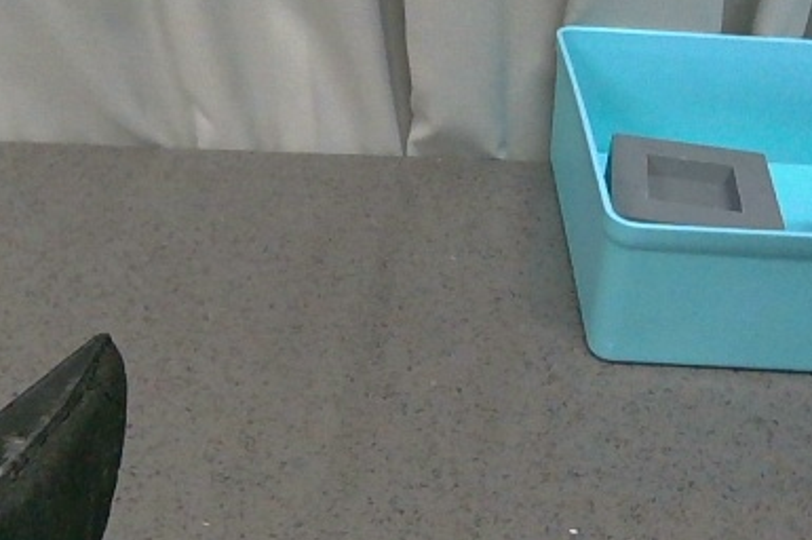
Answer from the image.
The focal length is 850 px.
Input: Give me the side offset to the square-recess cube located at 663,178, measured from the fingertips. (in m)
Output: 0.151 m to the right.
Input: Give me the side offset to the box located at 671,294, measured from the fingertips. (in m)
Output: 0.136 m to the right.
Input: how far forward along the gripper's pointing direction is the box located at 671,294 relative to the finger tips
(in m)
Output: 0.269 m.
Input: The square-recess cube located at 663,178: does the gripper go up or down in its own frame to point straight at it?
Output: Down.
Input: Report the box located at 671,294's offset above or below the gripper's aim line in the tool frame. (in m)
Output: 0.190 m down.
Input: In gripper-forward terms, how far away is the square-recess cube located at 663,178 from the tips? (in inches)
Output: 13.8 in.
